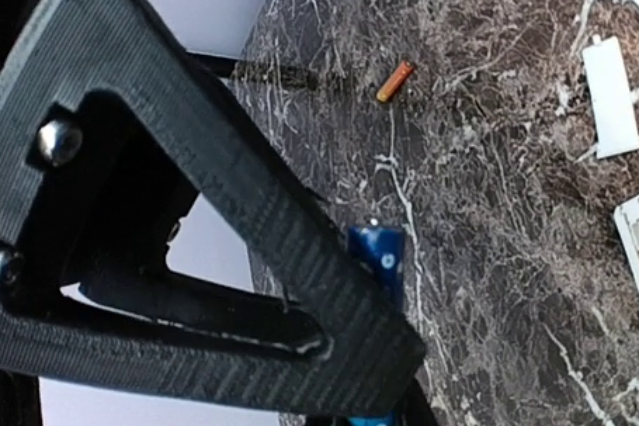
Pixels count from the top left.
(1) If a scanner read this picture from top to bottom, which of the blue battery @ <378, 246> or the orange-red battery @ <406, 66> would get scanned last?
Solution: the blue battery
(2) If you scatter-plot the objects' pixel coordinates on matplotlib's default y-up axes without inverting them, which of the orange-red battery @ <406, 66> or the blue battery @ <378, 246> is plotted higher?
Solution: the blue battery
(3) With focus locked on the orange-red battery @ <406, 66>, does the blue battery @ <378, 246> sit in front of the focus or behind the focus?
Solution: in front of the focus
